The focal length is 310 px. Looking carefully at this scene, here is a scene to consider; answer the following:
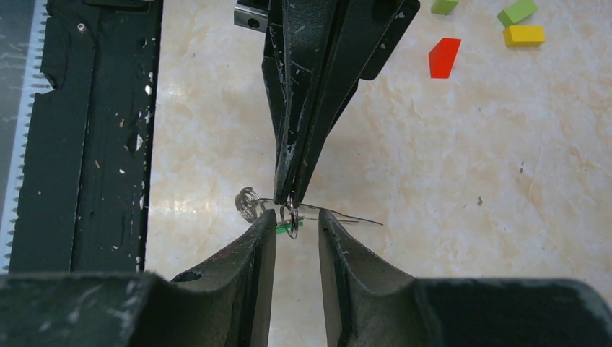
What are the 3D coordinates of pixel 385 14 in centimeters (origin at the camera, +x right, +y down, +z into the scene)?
(2.6, -5.3, 10.2)

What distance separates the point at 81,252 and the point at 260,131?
8.63 inches

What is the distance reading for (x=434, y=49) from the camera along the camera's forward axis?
0.391m

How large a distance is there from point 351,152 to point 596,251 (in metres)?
0.335

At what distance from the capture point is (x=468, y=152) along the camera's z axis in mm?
389

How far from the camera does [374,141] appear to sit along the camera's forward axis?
1.229 ft

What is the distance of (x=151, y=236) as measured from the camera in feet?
1.055

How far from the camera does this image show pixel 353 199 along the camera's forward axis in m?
0.358

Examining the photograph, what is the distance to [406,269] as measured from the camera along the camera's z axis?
35.1 cm

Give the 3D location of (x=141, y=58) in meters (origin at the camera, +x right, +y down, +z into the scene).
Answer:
(-0.189, -0.133, 0.354)

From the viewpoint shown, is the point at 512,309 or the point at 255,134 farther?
the point at 255,134

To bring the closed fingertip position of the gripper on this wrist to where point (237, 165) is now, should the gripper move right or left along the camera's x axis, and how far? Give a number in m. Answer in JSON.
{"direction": "left", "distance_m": 0.072}

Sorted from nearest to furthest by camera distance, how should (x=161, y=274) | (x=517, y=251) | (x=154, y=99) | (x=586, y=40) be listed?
(x=161, y=274)
(x=154, y=99)
(x=517, y=251)
(x=586, y=40)

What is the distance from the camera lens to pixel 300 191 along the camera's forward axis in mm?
129

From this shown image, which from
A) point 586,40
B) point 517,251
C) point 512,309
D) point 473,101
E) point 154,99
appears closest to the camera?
point 512,309

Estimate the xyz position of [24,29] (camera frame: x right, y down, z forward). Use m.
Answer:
(-0.308, -0.160, 0.339)

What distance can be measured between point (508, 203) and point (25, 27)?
1.944ft

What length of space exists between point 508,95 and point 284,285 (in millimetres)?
377

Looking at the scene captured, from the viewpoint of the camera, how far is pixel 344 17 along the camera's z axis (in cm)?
10.3

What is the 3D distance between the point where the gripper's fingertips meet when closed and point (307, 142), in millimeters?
44

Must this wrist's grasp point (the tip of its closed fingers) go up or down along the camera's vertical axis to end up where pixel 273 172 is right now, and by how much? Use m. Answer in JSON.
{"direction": "up", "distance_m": 0.024}

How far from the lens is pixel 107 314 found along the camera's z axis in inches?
1.22

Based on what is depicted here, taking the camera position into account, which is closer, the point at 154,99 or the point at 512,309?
the point at 512,309

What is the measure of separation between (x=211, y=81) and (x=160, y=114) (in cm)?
6.8

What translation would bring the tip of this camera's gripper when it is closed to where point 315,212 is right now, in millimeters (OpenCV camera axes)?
(14, 21, 200)

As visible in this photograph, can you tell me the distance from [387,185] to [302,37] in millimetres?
283

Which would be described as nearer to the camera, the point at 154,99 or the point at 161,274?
the point at 161,274
